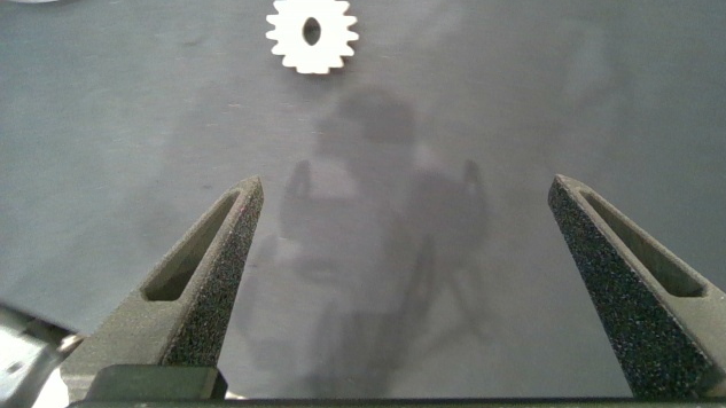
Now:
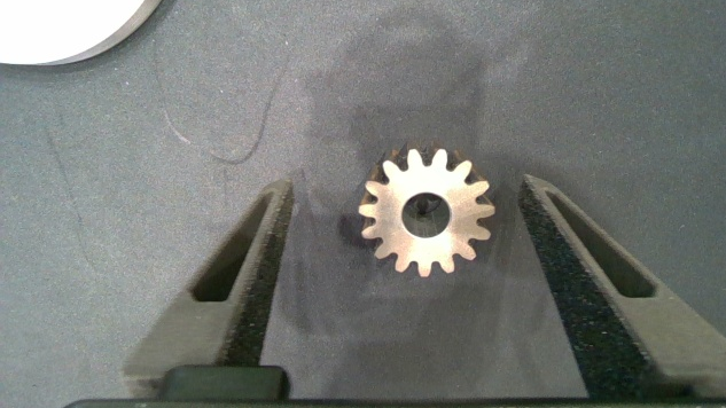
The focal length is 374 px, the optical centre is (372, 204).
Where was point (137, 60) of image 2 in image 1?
out of view
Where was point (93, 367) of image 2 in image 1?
[119, 230]
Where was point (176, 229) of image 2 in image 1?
[163, 103]
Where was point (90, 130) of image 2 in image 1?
[95, 41]
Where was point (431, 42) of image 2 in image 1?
out of view
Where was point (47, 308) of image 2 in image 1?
[81, 187]
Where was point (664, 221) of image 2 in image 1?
[474, 28]
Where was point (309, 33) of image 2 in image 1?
out of view
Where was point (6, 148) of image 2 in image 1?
[39, 66]
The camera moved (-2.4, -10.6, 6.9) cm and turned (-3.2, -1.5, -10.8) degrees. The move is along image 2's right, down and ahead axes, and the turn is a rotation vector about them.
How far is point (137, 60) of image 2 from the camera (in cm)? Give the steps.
Match in image 1: out of view, so can't triangulate
Estimated depth ~ 13.3 cm
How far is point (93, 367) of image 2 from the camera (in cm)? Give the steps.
Match in image 1: (119, 230)
Lens distortion: small
With the camera's turn undone = (119, 230) rotated by (3.2, 1.5, 10.8) degrees = (134, 163)
Shift in y = 163 - 367 = -204 px
Pixels from centre = 163 - 204 = -41 px
Depth = (focal length * move down - pixels from centre * move ahead) / shift = (374 * (-10.6) - (-41) * 6.9) / (-204) = (-3964.4 - (-282.9)) / (-204) = -3681.5 / (-204) = 18.0 cm
